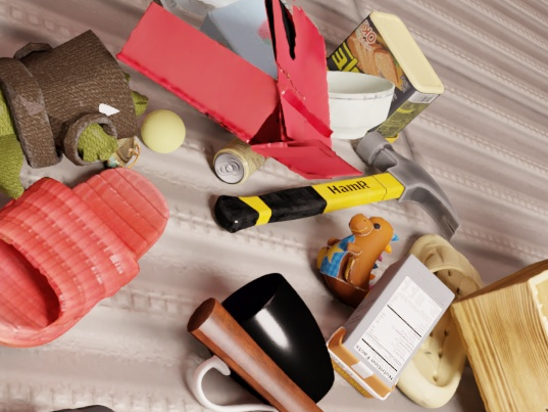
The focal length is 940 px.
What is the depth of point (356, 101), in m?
1.050
